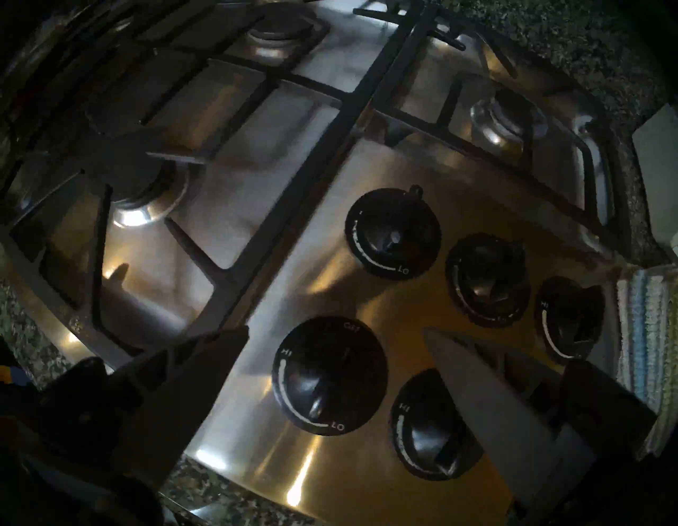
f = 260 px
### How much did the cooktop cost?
I can't tell from the photo.

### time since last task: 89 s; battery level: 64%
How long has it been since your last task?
89 seconds

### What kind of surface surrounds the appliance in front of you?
A dark speckled countertop

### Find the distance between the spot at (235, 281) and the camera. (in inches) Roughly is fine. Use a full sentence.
From the lens, the spot at (235, 281) is about 6 inches away.

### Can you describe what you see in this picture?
I see a stainless steel gas cooktop with black grates, burners and black control knobs, with my two gripper fingers reaching in from the bottom and a striped cloth at the right edge.

